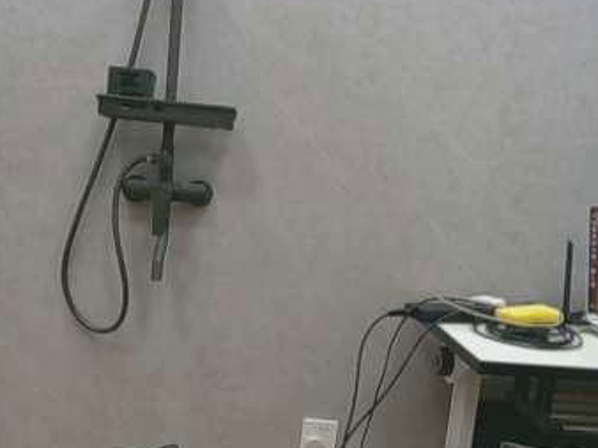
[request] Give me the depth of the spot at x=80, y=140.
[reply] Somewhere near 153.8 cm.
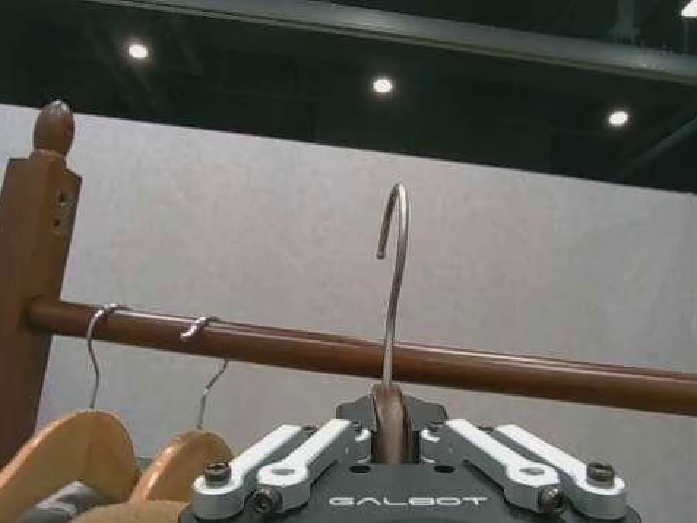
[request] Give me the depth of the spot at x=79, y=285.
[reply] Somewhere near 195.6 cm.
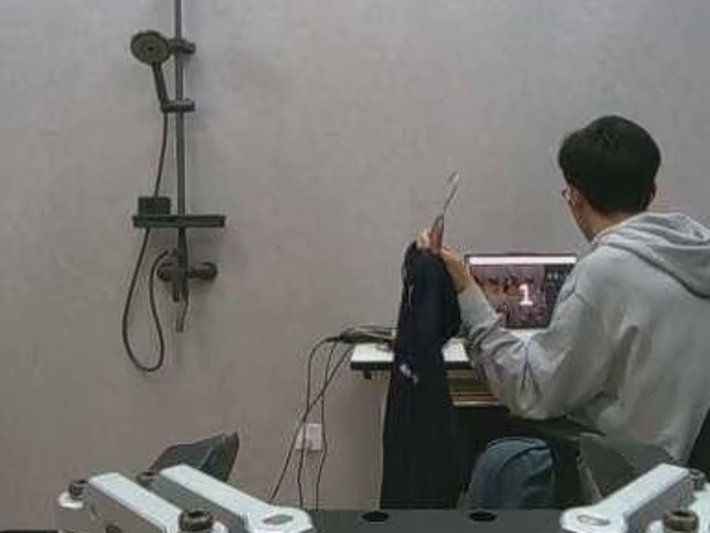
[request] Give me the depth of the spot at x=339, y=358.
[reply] Somewhere near 236.5 cm.
